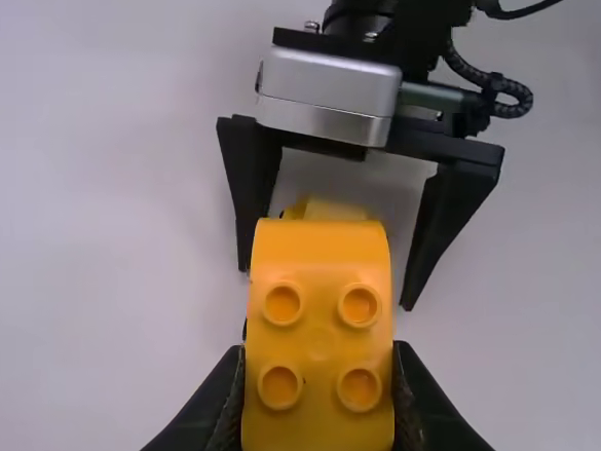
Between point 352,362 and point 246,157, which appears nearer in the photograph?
point 352,362

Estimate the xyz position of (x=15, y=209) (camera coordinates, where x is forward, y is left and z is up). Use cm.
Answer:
(23.8, 16.9, 1.0)

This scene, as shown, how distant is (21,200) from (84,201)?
3.8 cm

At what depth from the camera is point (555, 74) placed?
0.297 m

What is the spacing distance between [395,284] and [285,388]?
156mm

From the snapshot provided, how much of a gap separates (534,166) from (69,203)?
0.972ft

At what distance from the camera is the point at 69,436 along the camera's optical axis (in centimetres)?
19.1

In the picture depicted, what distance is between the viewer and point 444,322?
0.719 feet

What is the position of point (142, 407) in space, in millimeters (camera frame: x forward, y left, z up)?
(197, 78, -90)

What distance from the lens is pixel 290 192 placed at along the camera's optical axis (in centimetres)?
24.8

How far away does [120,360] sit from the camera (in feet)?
0.675

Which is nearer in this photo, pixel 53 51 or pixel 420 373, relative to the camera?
pixel 420 373

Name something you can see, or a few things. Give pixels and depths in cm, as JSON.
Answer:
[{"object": "four-studded block", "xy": [318, 333], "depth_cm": 8.3}]

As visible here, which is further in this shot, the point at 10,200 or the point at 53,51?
the point at 53,51

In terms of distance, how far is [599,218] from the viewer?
248 mm

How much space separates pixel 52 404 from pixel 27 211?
0.112 metres

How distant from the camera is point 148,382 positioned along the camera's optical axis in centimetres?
20.2

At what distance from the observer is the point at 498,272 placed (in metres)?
0.232
